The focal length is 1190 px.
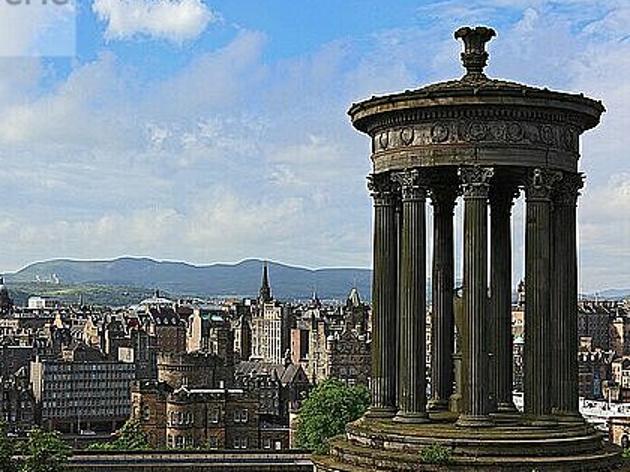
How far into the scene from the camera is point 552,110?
2148cm

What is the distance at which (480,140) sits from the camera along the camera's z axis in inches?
839

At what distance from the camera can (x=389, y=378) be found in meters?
22.3

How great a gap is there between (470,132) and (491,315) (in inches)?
130

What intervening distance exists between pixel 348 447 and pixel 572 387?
4.24 meters

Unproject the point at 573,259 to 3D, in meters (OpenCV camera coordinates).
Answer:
(4.79, 0.44, 22.12)

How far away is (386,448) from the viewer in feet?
68.6

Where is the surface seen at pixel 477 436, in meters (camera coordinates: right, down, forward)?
(2.79, 3.44, 20.42)

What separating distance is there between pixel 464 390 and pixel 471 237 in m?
2.73

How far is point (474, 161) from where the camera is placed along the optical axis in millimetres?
21284

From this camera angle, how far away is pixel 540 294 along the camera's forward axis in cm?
2162

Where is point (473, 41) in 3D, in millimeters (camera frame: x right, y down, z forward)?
(3056, -3766, 23072)

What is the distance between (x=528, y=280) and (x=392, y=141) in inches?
141

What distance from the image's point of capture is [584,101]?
71.6 feet

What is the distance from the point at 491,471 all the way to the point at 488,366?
6.45 feet

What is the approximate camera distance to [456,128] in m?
21.4

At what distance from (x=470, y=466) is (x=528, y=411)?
228 centimetres

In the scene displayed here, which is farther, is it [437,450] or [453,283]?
[453,283]

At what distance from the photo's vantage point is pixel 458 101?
69.5 ft
